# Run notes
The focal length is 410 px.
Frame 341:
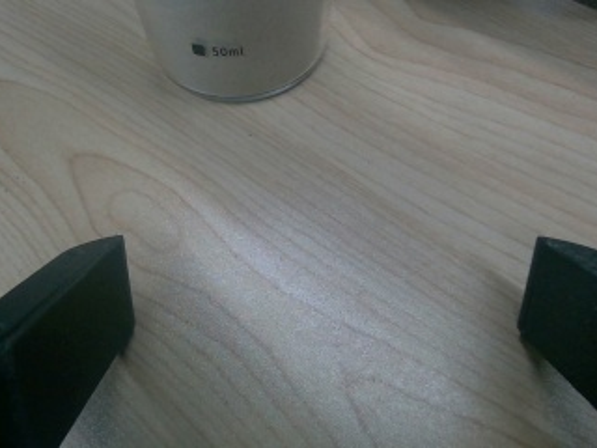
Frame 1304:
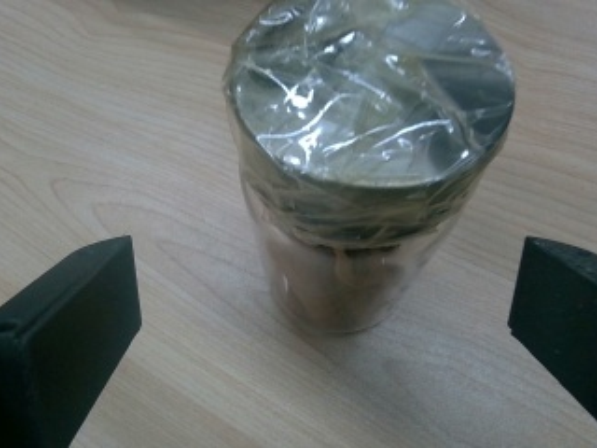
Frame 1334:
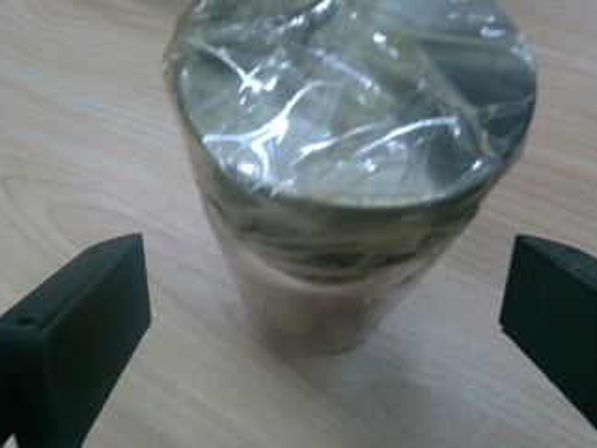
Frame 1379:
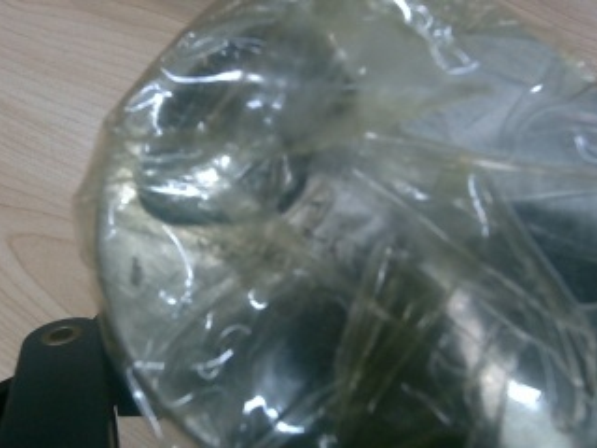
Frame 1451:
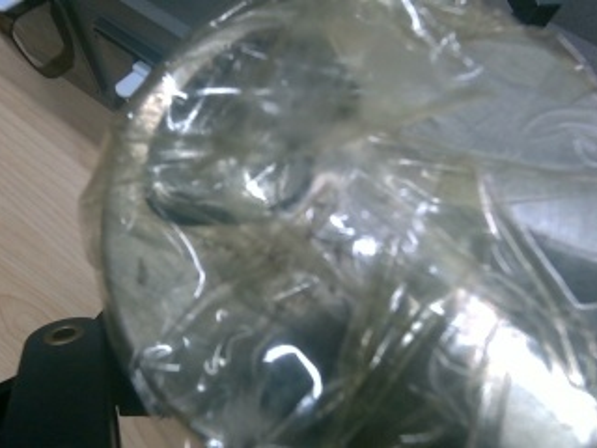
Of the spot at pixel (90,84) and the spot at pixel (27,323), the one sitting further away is the spot at pixel (90,84).
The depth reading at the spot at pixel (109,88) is 29 cm.
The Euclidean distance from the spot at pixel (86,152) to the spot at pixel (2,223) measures 8 cm.
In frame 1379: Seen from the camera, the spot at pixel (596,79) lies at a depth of 19 cm.
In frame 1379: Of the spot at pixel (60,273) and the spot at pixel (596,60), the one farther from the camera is the spot at pixel (596,60).
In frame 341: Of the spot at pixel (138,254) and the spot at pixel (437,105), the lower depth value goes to the spot at pixel (138,254).
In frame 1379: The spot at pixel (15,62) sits 19 cm from the camera.
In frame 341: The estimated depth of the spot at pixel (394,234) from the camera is 11 cm.
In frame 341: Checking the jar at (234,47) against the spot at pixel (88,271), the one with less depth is the spot at pixel (88,271).
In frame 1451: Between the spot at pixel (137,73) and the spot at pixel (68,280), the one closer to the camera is the spot at pixel (137,73).
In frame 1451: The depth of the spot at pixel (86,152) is 32 cm.
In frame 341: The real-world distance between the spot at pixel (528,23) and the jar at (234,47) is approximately 11 cm.
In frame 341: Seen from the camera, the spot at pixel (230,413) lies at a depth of 9 cm.
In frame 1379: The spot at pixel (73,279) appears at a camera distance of 15 cm.
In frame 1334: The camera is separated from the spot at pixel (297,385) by 14 cm.
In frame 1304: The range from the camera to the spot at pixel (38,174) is 20 cm.
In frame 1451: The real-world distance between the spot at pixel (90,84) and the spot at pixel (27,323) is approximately 18 cm.
